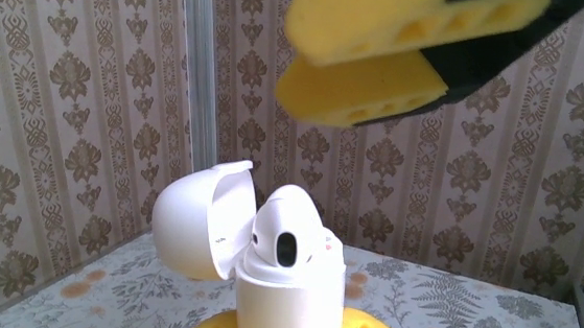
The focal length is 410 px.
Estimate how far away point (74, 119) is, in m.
0.637
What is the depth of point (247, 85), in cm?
82.6
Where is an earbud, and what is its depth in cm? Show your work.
Pixel: (286, 235)
Edges: (269, 198), (302, 263)
Size in the image = √((302 - 269)² + (263 - 198)²) = 73 px
Real size ≈ 1.3 cm
Distance from the camera = focal length · real size / size in the image = 410 · 1.3 / 73 = 7.3 cm
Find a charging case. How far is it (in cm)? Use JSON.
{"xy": [292, 304], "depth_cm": 6.8}
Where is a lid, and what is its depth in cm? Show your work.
Pixel: (203, 220)
Edges: (200, 171), (210, 279)
Size in the image = √((210 - 200)² + (279 - 171)²) = 108 px
Real size ≈ 2.0 cm
Distance from the camera = focal length · real size / size in the image = 410 · 2.0 / 108 = 7.6 cm
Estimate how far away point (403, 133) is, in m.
0.704
